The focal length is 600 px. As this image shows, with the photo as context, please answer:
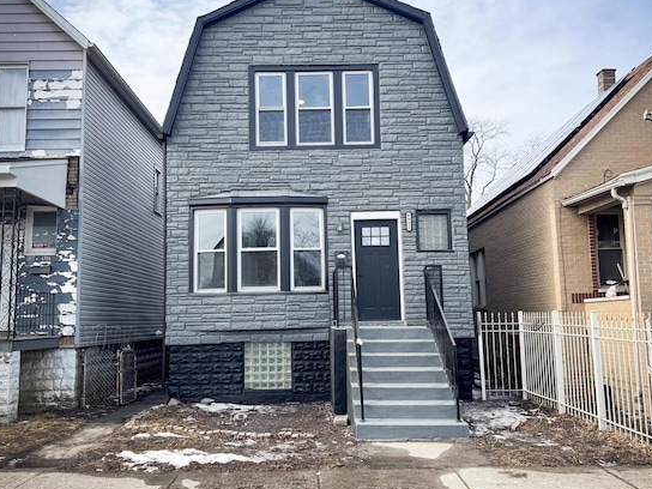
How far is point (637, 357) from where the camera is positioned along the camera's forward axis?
766 cm

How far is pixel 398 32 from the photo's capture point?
1209cm

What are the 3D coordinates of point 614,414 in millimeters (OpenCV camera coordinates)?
(4019, 2363, 8294)

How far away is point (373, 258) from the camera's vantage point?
11636 millimetres

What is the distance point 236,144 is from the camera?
11847 mm

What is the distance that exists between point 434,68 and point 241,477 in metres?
8.80

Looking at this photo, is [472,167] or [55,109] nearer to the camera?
[55,109]

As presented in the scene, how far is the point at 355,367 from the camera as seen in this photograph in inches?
372

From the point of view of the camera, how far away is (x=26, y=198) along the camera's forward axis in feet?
37.0

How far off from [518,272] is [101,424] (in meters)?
9.54

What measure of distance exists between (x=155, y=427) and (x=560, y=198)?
8480mm

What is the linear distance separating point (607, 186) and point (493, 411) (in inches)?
167

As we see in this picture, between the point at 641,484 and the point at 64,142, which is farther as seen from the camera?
the point at 64,142

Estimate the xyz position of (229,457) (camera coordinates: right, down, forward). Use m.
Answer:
(-1.16, 2.57, 7.24)

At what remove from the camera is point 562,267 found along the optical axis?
1165cm

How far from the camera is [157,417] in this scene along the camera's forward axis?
32.0 feet

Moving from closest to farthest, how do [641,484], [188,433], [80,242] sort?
[641,484] → [188,433] → [80,242]

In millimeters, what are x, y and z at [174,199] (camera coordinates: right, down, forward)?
(-2967, -882, 11685)

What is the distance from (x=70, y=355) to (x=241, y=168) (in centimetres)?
475

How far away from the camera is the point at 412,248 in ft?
37.9

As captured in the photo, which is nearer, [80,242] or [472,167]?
[80,242]

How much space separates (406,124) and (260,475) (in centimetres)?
768

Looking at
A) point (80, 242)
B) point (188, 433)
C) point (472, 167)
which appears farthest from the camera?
point (472, 167)
